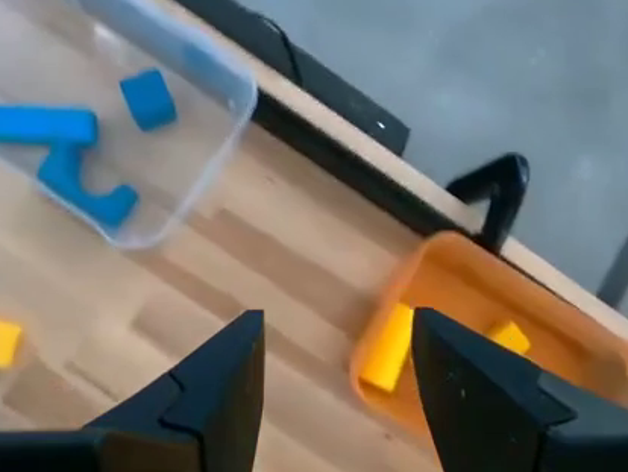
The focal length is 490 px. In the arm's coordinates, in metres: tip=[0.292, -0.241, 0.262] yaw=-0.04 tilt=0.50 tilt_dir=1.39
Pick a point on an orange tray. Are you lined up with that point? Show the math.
Orange tray: pixel (516, 298)
Going straight down, the gripper lands at: (283, 318)
Error right in the image ≈ 0.177 m
Error up in the image ≈ 0.016 m
Image right, in the arm's axes = (cos(yaw), sin(yaw)) = (cos(-0.04), sin(-0.04)) = (0.999, -0.040)
Image up, in the arm's axes = (-sin(yaw), cos(yaw)) = (0.040, 0.999)
Move = error right × image right + error up × image up = 0.177 × (0.999, -0.040) + 0.016 × (0.040, 0.999) = (0.177, 0.009) m
Goal = tip + move = (0.292, -0.241) + (0.177, 0.009) = (0.469, -0.232) m
Length of the move = √(0.177² + 0.009²) = 0.177 m
Lined up (within 0.02 m)? 0.177 ≥ 0.02, so no
